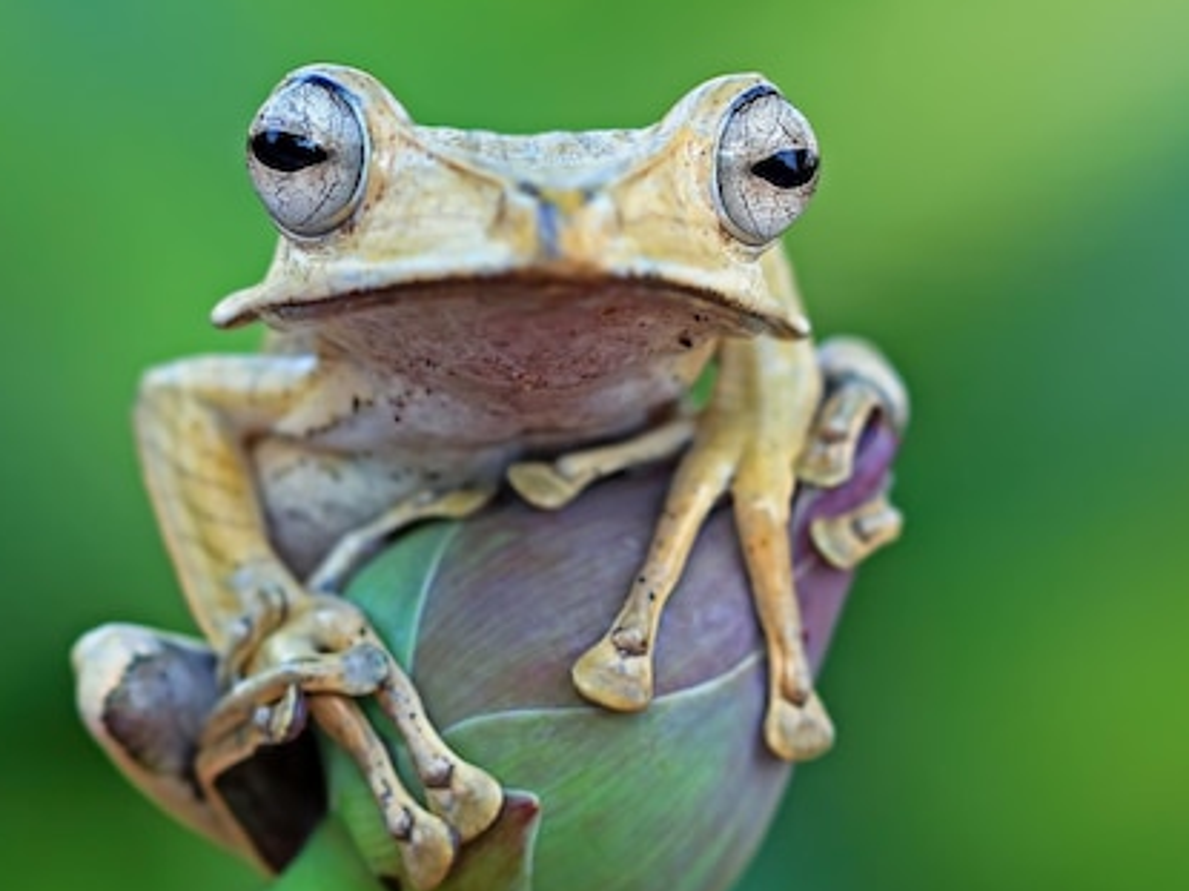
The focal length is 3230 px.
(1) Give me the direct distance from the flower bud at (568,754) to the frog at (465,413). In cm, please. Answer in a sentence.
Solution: It comes to 2.4 cm.
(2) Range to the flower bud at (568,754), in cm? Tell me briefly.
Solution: About 17.7 cm from the camera.
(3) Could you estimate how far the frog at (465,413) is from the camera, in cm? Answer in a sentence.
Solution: It's 18.9 cm away.
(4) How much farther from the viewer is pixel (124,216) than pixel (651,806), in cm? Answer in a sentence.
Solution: It's 6.8 cm deeper.
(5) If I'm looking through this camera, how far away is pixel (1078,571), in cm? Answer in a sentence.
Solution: Pixel (1078,571) sits about 22.9 cm away.
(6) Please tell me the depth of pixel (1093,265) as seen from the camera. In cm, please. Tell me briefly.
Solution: Looks like 23.1 cm.
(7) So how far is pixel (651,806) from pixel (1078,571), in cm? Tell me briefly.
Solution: 6.1 cm or so.
